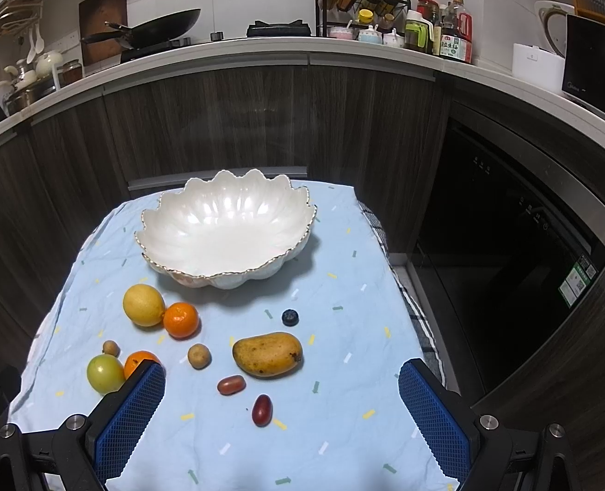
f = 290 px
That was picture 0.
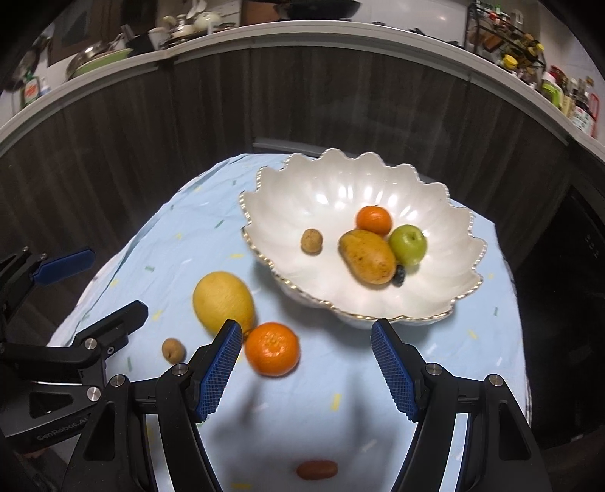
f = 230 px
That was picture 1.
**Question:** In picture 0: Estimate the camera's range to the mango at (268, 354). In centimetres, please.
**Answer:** The estimated depth of the mango at (268, 354) from the camera is 27.7 cm.

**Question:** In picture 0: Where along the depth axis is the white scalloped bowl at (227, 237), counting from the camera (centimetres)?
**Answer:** The camera is separated from the white scalloped bowl at (227, 237) by 47.6 cm.

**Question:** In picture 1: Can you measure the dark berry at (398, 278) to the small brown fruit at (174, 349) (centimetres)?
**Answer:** The 3D distance between the dark berry at (398, 278) and the small brown fruit at (174, 349) comes to 23.5 cm.

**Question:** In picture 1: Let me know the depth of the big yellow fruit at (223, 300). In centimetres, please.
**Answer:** The big yellow fruit at (223, 300) lies at roughly 17.6 cm from the camera.

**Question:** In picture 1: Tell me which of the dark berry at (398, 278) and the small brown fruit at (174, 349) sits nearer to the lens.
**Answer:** Looking at the dark berry at (398, 278) and the small brown fruit at (174, 349), what sits nearer the lens is the small brown fruit.

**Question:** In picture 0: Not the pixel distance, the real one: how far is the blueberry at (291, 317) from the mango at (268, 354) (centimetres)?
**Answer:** The direct distance between the blueberry at (291, 317) and the mango at (268, 354) works out to 7.3 cm.

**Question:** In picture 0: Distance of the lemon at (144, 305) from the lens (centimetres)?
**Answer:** Seen from the camera, the lemon at (144, 305) lies at a depth of 30.7 cm.

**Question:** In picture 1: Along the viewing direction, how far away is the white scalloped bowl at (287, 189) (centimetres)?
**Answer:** Looking through the camera, the white scalloped bowl at (287, 189) is about 30.5 cm away.

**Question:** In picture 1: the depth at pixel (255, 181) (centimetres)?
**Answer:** Pixel (255, 181) is at a depth of 37.7 cm.

